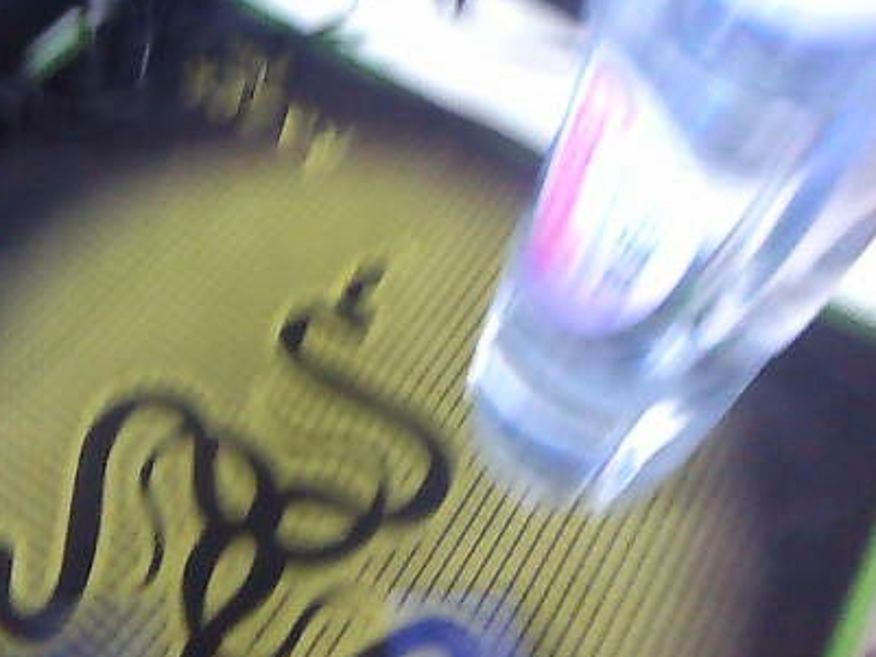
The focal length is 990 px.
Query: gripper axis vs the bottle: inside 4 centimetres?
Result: no
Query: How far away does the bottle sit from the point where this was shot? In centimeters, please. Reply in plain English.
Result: Looks like 13.1 centimetres.
